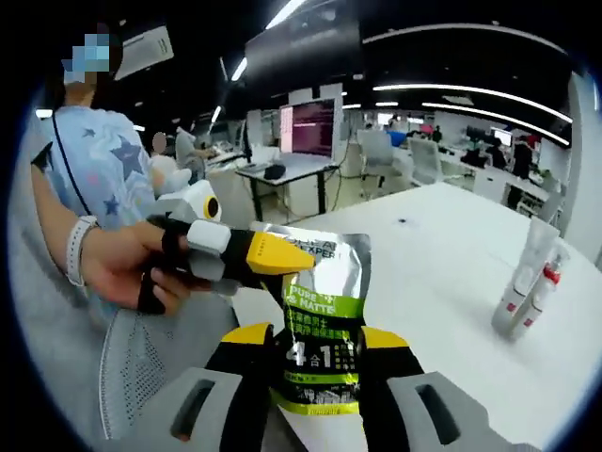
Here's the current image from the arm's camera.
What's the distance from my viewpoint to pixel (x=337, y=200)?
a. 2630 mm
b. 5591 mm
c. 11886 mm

a

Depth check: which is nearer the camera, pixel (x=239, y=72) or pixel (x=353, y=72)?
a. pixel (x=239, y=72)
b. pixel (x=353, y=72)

b

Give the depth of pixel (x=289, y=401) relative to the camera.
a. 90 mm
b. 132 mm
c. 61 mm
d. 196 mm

a

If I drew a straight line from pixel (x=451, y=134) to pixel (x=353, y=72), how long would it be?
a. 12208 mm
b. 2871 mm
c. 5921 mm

c

